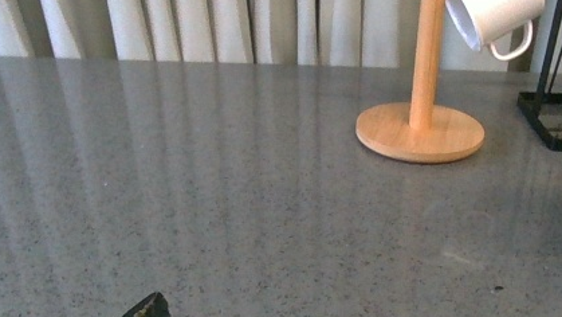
[request] What is the current distance between the fingertips and the small white cup?
[reply] Approximately 41.3 centimetres.
